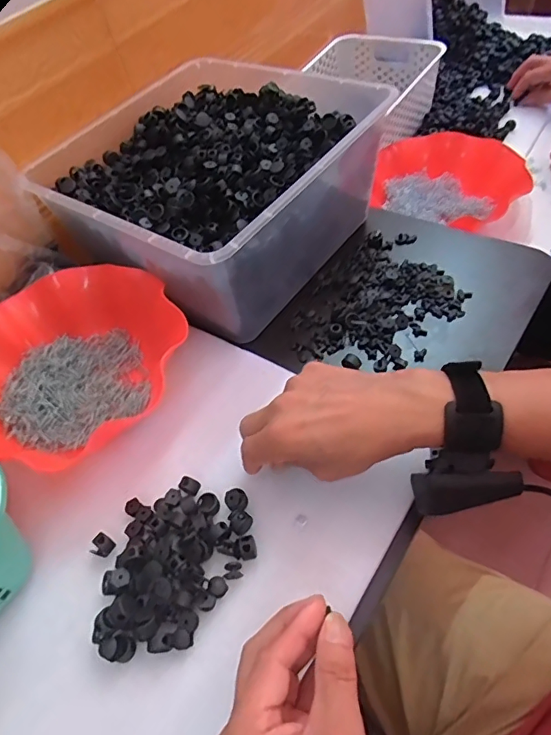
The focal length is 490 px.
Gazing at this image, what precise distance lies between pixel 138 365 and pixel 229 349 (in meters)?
0.094

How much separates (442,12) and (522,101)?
0.288m

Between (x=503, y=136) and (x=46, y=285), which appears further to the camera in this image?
(x=503, y=136)

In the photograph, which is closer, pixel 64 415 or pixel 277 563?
pixel 277 563

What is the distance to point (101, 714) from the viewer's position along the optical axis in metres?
0.327

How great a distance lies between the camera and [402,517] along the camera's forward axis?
1.209 feet

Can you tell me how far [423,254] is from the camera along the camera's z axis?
1.769 feet

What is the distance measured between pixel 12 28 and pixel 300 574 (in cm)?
56.0

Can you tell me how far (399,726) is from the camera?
461 millimetres

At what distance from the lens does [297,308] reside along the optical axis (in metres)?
0.523

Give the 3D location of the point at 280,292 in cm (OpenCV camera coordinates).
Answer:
(0.6, -7.9, 51.3)

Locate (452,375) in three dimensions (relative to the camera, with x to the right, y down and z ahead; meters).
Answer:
(0.123, 0.006, 0.338)

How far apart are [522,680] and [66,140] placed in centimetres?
67.8

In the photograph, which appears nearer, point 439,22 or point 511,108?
point 511,108

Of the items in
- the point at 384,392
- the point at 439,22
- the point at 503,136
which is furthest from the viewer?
the point at 439,22

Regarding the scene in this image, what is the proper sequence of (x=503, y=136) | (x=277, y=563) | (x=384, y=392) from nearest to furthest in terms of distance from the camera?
(x=384, y=392), (x=277, y=563), (x=503, y=136)

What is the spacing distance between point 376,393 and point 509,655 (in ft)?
0.903

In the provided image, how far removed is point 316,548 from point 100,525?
0.181 meters

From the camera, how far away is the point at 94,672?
339 millimetres

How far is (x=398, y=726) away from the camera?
18.20 inches

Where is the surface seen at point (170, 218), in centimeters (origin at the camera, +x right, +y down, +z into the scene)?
(-10.8, -15.3, 50.2)

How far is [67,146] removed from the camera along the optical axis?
533 mm

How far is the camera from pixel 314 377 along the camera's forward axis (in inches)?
14.11
